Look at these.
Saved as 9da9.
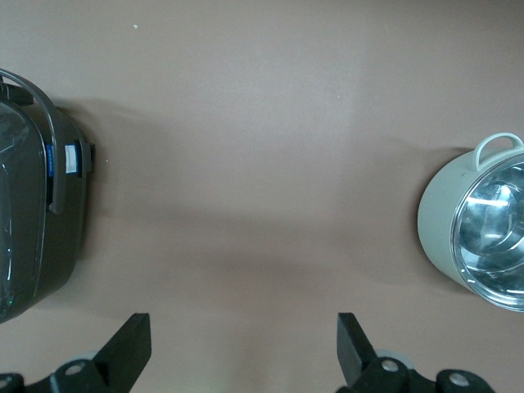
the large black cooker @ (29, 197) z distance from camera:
43 cm.
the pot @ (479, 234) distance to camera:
54 cm.
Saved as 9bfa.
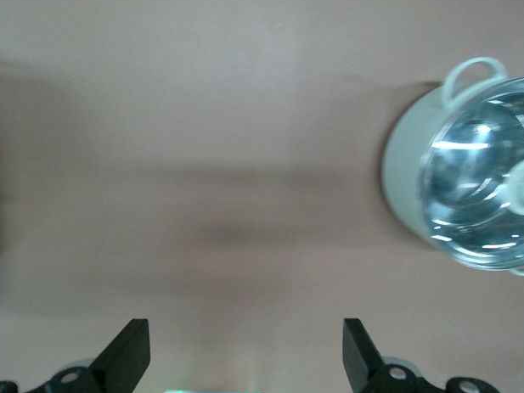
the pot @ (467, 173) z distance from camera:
47 cm.
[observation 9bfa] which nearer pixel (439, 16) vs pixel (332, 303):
Pixel (439, 16).
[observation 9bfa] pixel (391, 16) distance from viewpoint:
46 cm.
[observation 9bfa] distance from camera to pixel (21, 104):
47 cm.
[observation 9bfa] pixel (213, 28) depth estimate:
45 cm.
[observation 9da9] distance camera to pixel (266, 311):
62 cm.
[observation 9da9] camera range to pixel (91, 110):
57 cm.
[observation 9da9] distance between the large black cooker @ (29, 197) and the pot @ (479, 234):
70 cm.
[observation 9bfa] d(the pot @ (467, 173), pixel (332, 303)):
30 cm.
